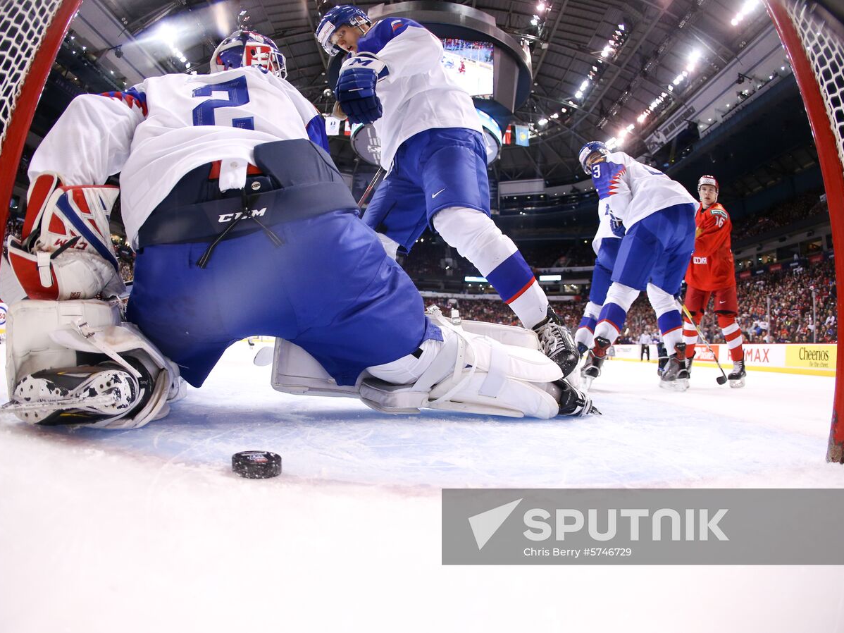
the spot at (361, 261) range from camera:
150.7 centimeters.
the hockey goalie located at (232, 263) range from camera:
140.0 centimeters.
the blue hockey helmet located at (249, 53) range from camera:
180.3 centimeters.
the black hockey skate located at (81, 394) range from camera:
125.7 centimeters.
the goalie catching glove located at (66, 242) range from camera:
136.0 centimeters.
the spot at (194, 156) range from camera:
137.5 centimeters.
